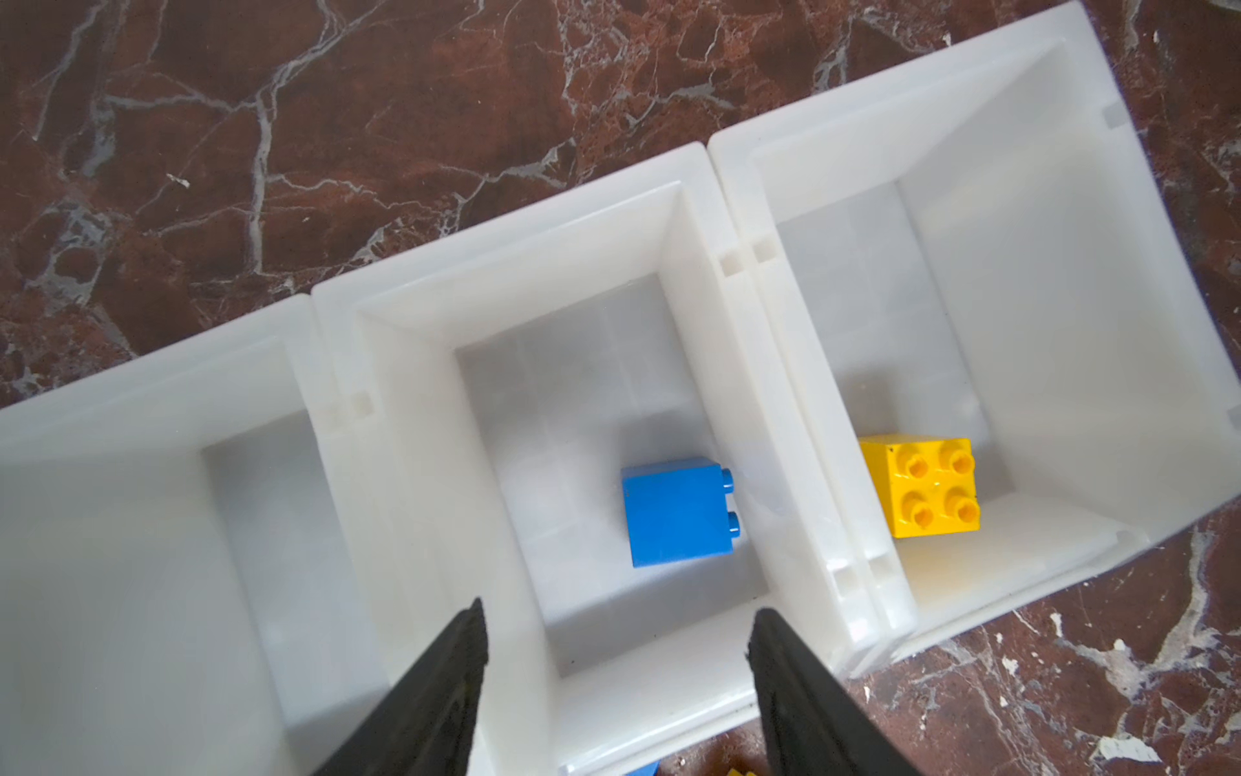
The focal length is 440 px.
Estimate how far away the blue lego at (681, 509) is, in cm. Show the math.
Real span ≈ 3.8 cm
Edges: (626, 518), (726, 503)
Span in pixels = √((726 - 626)² + (518 - 503)²) = 101 px
Depth = focal length × real span / span in pixels = 440 × 3.8 / 101 = 16.6 cm
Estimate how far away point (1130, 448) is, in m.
0.148
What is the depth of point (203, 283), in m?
0.205
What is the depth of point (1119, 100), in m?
0.129
